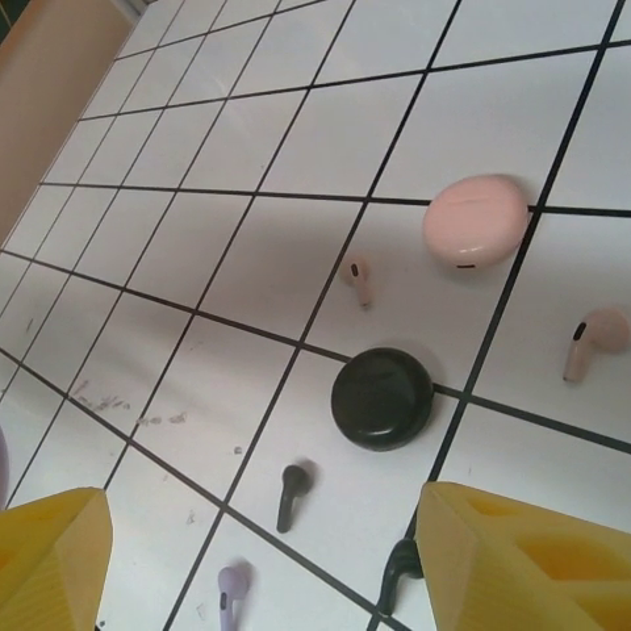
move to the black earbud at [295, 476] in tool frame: right 1.9 centimeters / down 11.3 centimeters / forward 12.9 centimeters
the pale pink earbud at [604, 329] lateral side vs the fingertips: right
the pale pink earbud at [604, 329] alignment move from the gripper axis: right 13.7 centimeters / down 2.2 centimeters
